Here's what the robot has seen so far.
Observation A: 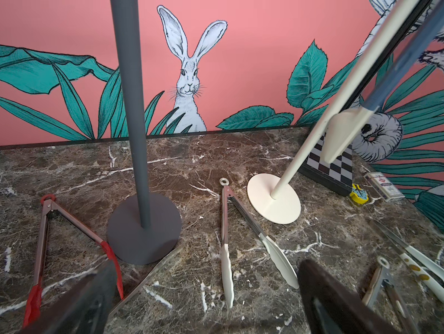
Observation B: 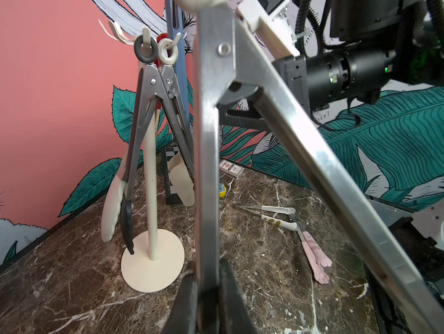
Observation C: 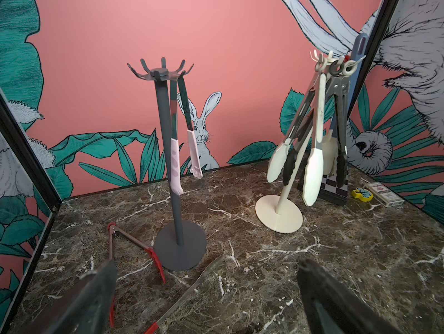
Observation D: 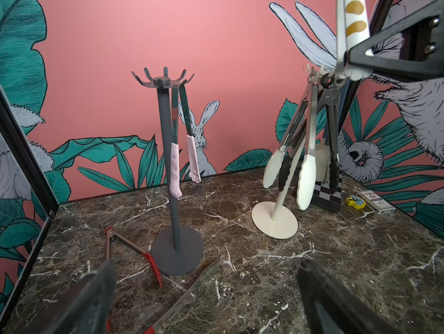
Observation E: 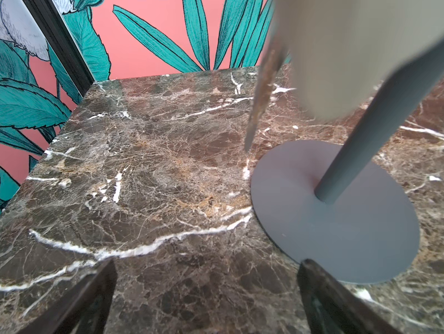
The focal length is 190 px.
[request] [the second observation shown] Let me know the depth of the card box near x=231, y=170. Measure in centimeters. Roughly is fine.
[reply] 71 centimeters
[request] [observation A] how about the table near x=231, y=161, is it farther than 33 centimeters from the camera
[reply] yes
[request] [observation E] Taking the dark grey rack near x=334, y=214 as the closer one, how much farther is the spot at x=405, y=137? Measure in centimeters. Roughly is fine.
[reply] 6 centimeters
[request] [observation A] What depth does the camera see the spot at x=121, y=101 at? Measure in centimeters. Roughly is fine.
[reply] 45 centimeters
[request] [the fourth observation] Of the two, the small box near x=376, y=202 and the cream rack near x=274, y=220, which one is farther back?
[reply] the small box
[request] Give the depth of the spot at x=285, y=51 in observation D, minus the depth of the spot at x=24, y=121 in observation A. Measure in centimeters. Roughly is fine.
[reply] 30 centimeters
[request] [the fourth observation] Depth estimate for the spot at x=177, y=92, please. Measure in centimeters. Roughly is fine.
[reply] 28 centimeters
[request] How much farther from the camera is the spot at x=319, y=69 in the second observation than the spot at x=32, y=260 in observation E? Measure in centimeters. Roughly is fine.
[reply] 6 centimeters
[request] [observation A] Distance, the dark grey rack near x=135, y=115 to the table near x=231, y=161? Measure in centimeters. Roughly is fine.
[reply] 38 centimeters
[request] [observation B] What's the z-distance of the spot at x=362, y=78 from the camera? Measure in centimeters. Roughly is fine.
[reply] 22 centimeters
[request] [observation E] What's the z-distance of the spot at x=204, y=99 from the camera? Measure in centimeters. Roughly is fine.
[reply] 30 centimeters
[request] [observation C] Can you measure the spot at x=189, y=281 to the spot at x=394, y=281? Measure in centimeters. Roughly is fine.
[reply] 47 centimeters
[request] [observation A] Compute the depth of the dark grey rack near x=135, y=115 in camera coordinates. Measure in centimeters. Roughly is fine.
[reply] 18 centimeters
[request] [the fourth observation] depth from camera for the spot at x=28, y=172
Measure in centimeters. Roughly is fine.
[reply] 50 centimeters
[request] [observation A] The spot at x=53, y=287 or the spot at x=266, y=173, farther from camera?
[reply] the spot at x=266, y=173
